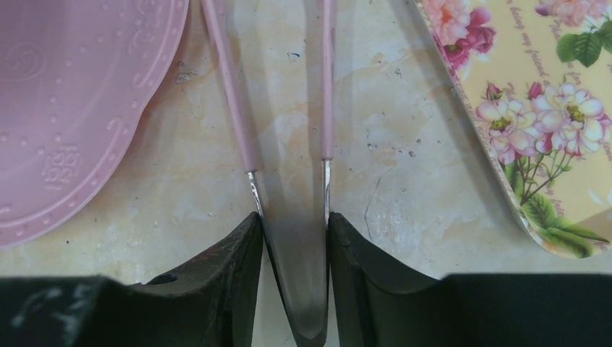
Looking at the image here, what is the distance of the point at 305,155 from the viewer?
0.156m

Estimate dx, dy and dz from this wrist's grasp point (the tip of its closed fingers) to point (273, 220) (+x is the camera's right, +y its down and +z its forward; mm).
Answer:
(-12, 2, 4)

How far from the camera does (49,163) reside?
0.489ft

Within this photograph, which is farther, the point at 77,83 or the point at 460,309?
the point at 77,83

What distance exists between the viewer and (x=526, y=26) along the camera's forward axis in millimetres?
158

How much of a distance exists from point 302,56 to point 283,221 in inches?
3.32

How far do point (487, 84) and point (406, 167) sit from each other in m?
0.059

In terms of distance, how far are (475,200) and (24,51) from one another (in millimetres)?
237

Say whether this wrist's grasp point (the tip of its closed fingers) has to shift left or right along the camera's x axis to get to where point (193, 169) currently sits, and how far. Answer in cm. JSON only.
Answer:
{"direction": "left", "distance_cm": 5.2}

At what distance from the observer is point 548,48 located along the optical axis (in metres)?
0.157

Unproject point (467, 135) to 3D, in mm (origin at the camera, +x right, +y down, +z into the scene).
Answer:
(82, -20, 158)

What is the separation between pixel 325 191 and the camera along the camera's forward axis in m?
0.154

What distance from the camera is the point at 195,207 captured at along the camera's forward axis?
0.153 m

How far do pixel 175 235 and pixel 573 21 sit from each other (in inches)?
8.99

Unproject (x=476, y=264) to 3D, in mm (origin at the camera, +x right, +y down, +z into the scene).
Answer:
(84, 43, 152)

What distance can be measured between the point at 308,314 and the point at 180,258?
0.068 m

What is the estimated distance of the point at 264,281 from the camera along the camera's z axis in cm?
15.0

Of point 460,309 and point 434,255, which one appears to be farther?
point 434,255

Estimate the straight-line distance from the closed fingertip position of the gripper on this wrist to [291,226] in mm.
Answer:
6

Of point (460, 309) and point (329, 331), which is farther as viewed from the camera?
point (329, 331)

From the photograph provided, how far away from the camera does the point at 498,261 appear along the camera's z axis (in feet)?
0.499

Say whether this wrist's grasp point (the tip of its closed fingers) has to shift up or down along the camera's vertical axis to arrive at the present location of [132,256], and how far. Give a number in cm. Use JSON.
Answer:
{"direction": "down", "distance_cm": 1.9}

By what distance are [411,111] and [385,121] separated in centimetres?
1.4

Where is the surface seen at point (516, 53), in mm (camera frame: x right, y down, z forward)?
(107, -62, 157)

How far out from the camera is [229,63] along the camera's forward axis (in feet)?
0.523
